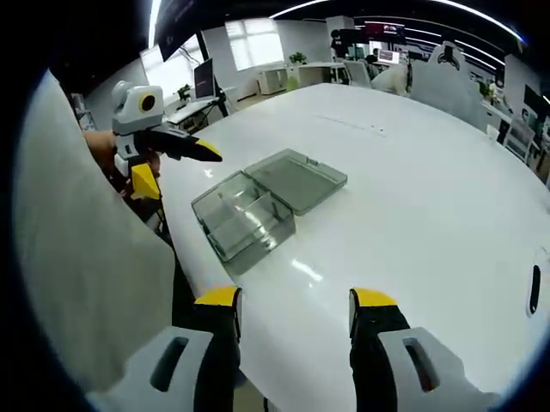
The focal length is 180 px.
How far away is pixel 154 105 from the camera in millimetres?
164

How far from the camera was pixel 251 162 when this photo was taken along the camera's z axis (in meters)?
0.436

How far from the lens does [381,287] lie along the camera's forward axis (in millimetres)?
193

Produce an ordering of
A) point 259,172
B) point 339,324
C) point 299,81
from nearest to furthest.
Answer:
point 339,324, point 259,172, point 299,81

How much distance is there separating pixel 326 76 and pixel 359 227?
14.633ft

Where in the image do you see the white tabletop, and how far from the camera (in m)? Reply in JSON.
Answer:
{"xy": [412, 206], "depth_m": 0.264}

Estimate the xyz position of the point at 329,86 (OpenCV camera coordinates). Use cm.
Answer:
(26.4, -81.4, 98.0)

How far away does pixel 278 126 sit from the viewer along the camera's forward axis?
0.570m

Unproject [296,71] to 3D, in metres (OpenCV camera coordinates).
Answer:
(0.153, -2.918, 3.037)

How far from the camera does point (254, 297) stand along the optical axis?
21.6cm

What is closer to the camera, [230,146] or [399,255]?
[399,255]

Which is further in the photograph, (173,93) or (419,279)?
(173,93)

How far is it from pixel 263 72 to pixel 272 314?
4.828m

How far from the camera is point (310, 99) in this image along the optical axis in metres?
0.768

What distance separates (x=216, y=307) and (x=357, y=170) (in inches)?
13.79

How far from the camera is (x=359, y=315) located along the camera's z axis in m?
0.075

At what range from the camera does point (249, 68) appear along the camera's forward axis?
348.7 centimetres

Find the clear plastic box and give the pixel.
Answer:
[244,219]

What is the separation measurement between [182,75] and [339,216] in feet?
14.667
